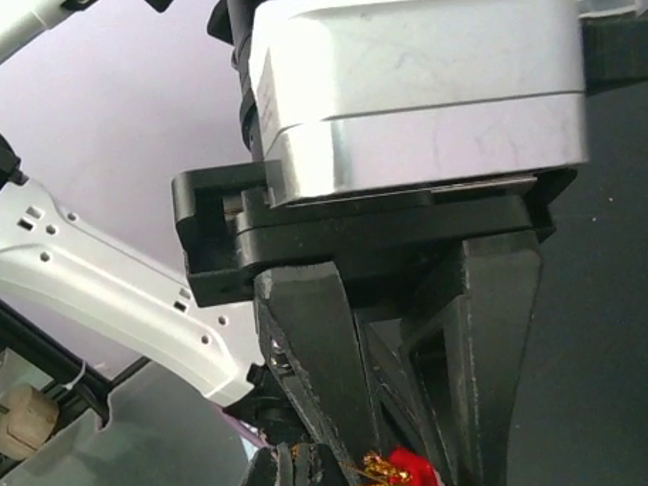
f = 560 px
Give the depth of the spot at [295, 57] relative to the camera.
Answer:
4.5 in.
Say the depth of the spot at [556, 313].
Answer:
18.4 in.
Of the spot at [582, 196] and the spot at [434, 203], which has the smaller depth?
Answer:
The spot at [434, 203].
